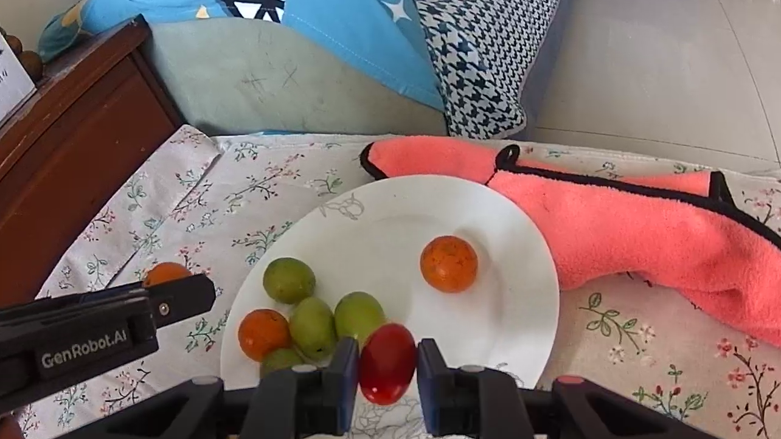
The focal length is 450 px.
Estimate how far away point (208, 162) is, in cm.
45.6
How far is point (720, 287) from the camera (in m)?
0.185
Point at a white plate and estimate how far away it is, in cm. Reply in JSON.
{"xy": [362, 241], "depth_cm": 30.0}
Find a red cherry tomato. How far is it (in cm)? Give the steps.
Pixel: (385, 369)
Endpoints: (374, 403), (400, 325)
Size in pixels = sqrt((400 - 374)^2 + (403 - 325)^2) = 82 px
Physical size: about 2.6 cm
Depth = focal length * physical size / size in pixels = 450 * 2.6 / 82 = 14.3 cm
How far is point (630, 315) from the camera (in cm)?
21.8
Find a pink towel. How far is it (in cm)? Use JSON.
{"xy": [676, 230], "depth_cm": 19.1}
